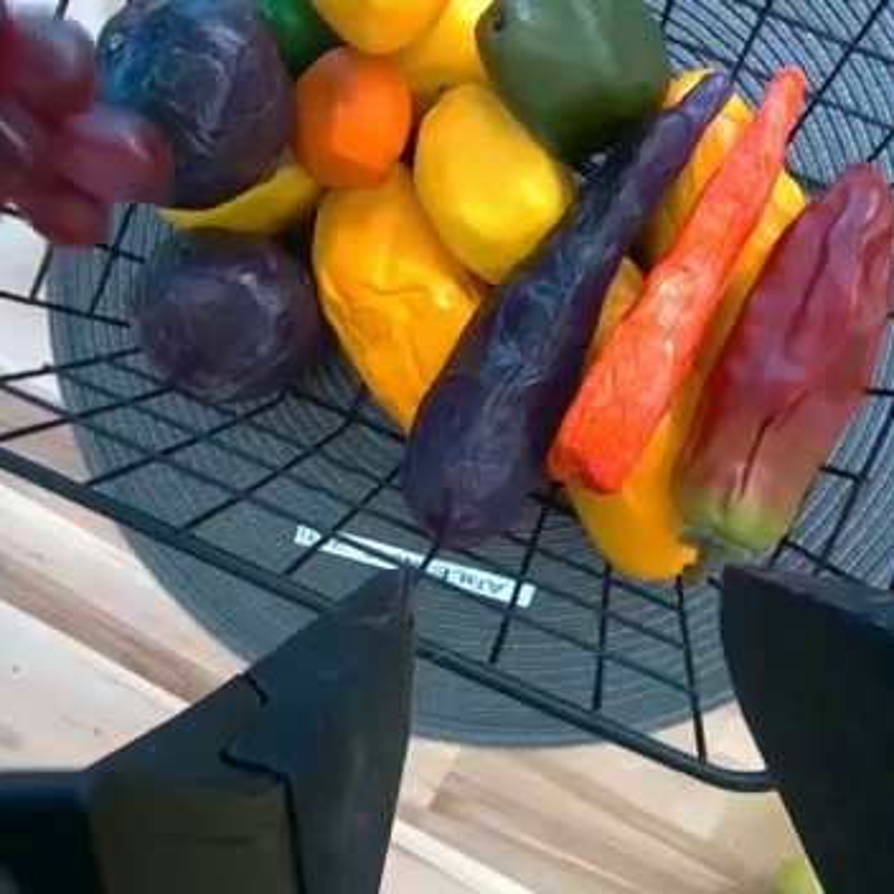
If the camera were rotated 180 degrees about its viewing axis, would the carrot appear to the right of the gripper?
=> no
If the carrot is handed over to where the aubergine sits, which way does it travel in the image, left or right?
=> left
